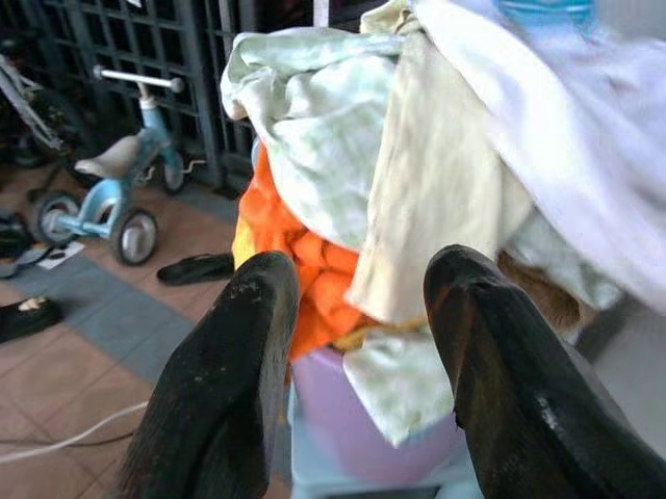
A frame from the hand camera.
Camera-wise, the spot at (x=357, y=463) or the spot at (x=364, y=231), which is closer? Answer: The spot at (x=364, y=231).
Who's farther from the camera here, the spot at (x=446, y=173) or the spot at (x=447, y=336)? Answer: The spot at (x=446, y=173).
For the log: distance between the spot at (x=447, y=166) and the spot at (x=458, y=232), in millimeters? Answer: 43mm.
